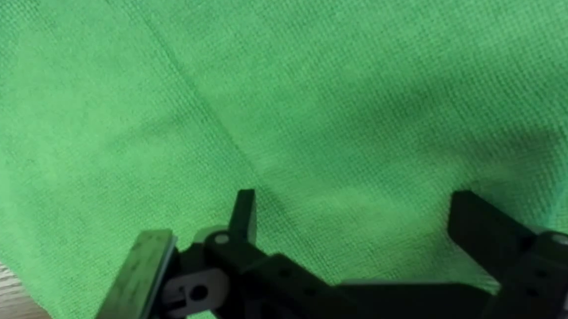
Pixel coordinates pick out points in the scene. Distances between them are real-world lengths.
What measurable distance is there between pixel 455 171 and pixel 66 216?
18.2cm

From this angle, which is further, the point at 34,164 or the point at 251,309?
the point at 34,164

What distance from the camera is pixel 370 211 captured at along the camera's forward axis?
0.15 meters

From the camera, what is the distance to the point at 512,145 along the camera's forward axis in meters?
0.14

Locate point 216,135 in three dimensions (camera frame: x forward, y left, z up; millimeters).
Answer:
(160, 29, 10)

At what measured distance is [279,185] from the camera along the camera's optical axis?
0.16 m

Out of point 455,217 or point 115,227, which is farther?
point 115,227

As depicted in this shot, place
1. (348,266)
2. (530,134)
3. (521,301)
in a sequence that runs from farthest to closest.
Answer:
(348,266) → (530,134) → (521,301)

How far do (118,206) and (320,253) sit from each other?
99 mm

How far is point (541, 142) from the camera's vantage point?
13.1 cm

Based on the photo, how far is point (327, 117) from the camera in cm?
14.6

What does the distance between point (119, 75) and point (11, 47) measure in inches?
2.01

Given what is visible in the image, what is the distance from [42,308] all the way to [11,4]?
16.0cm

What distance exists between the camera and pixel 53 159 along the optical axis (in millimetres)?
176

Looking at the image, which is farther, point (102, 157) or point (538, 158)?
point (102, 157)

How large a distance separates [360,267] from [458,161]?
0.06m

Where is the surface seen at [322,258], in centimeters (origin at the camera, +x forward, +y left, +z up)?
(16.5, -1.8, -4.5)

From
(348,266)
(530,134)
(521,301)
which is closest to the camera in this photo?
(521,301)

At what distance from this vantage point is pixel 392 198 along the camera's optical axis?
14.9 centimetres

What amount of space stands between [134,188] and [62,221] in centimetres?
4.5

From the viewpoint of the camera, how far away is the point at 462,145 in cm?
13.9

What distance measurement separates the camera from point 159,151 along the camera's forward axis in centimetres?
16.5

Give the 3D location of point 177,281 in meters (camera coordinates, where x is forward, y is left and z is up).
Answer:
(0.107, 0.031, -0.036)
